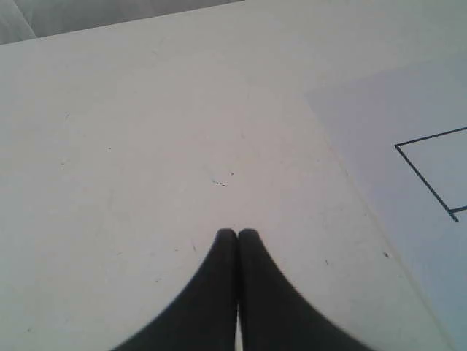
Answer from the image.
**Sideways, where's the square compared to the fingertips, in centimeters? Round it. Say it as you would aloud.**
right sixteen centimetres

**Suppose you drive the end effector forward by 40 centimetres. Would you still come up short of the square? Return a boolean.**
false

